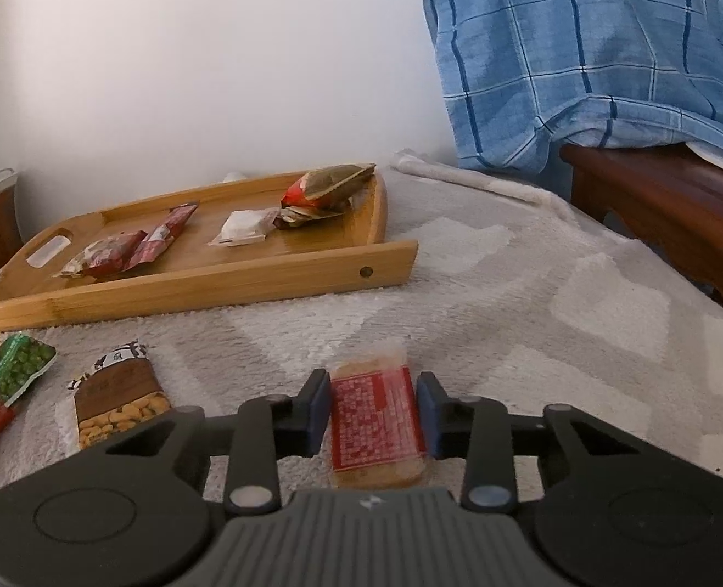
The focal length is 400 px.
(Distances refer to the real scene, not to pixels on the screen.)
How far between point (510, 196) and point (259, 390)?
1.074ft

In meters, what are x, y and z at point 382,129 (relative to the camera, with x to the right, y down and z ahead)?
(0.033, -0.261, 0.615)

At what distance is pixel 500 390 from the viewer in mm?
170

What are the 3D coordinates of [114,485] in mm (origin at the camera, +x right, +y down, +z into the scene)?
(-41, 32, 54)

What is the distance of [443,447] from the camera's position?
94mm

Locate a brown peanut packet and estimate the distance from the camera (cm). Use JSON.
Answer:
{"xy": [119, 402], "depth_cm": 16.4}

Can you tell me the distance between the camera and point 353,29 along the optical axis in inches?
20.90

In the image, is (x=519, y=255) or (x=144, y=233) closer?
(x=519, y=255)

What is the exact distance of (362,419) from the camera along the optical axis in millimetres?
126

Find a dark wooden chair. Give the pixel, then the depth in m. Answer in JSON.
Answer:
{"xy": [706, 215], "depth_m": 0.257}

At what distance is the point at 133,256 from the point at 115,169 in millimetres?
436

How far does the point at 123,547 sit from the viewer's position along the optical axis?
41 millimetres

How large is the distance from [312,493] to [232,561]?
0.02 metres

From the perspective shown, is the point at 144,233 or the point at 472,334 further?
the point at 144,233

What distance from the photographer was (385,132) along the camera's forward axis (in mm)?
618

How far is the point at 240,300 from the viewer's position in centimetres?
24.1

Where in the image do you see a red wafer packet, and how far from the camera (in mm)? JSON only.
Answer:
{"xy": [373, 418], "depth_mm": 126}

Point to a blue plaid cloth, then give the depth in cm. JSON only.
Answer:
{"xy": [614, 46], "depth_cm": 36.6}

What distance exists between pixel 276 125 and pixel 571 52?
0.45 metres

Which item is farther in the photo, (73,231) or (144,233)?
(73,231)

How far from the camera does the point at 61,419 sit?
6.66 inches
